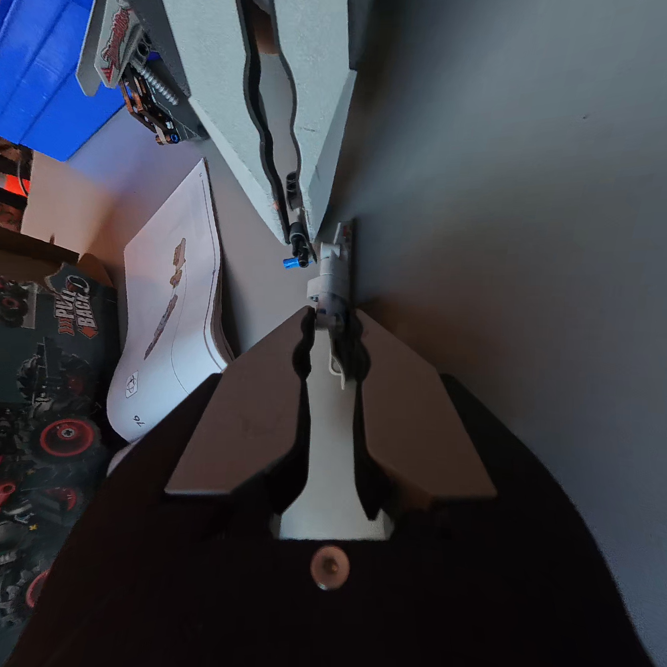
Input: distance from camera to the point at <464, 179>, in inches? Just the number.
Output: 5.4
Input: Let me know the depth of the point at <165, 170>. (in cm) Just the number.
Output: 30.0
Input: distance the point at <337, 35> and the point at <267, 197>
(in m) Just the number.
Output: 0.058
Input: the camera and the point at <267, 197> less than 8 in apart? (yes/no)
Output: Yes
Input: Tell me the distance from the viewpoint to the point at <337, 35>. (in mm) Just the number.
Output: 113
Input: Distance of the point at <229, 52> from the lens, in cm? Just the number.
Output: 11.7
